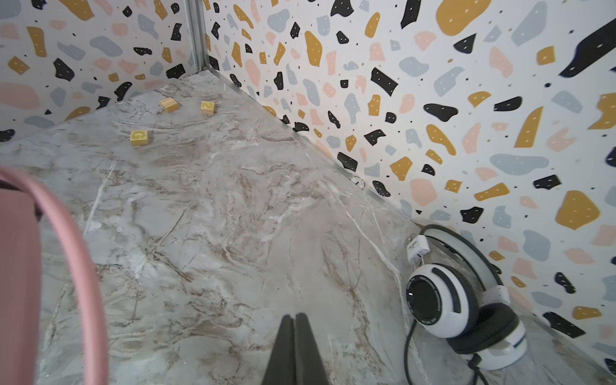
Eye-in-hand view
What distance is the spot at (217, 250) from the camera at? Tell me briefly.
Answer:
Around 388 mm.
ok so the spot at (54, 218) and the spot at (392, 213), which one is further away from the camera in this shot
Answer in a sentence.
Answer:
I'd go with the spot at (392, 213).
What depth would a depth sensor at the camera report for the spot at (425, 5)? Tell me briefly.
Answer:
Approximately 345 mm.
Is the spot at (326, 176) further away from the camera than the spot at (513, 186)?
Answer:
Yes.
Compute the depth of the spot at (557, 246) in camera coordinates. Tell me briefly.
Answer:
About 407 mm.
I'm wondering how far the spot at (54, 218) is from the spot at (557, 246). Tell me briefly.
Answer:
roughly 603 mm
